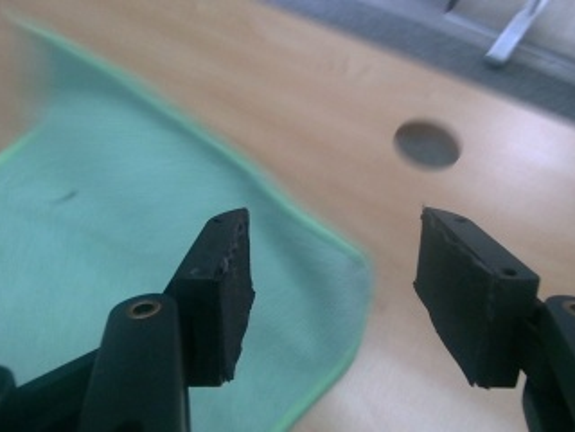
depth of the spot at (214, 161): 28cm
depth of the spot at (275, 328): 22cm
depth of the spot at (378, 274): 23cm
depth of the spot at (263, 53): 34cm
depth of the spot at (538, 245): 24cm
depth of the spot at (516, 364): 7cm
